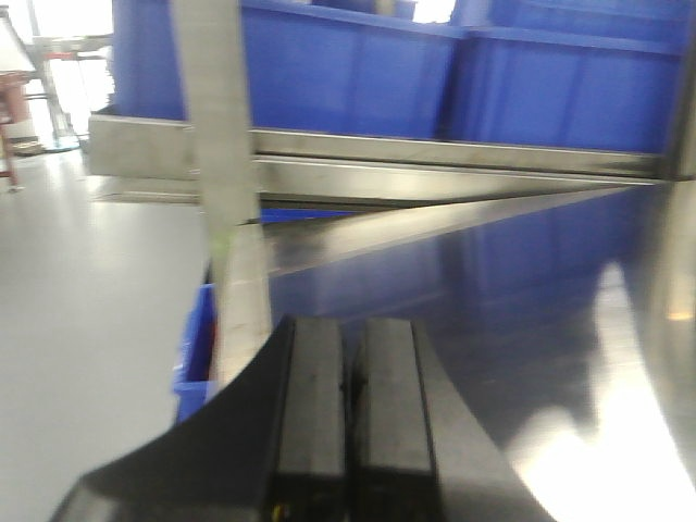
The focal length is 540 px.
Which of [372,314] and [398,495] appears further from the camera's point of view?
[372,314]

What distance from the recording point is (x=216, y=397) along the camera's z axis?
86 mm

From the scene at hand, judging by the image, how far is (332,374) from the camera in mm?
93

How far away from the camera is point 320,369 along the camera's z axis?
3.71 inches

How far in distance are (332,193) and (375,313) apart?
10.68 inches

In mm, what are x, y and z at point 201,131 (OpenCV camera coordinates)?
(-148, -117, 596)

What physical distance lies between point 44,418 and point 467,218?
4.291 feet

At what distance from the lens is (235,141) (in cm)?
60.3

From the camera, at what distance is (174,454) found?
0.222 feet

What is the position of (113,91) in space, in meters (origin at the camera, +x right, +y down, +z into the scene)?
(-0.286, -0.187, 0.699)

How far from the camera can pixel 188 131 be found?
0.630 meters

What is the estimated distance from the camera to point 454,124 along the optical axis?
80.4 cm

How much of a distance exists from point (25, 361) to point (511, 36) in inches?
59.85

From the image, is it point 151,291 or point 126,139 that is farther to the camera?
point 151,291

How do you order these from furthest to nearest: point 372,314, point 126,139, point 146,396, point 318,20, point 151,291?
1. point 151,291
2. point 146,396
3. point 318,20
4. point 126,139
5. point 372,314

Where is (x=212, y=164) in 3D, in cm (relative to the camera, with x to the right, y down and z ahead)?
(-13.9, -8.2, 60.9)

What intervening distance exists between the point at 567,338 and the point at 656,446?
0.100 m

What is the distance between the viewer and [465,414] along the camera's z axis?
3.29 inches

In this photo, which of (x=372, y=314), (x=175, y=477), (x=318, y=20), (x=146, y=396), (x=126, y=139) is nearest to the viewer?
(x=175, y=477)

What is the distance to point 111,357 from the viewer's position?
169.9 centimetres

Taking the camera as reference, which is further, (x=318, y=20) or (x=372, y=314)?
(x=318, y=20)

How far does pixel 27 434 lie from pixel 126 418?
242 millimetres

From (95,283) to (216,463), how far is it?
223.4cm
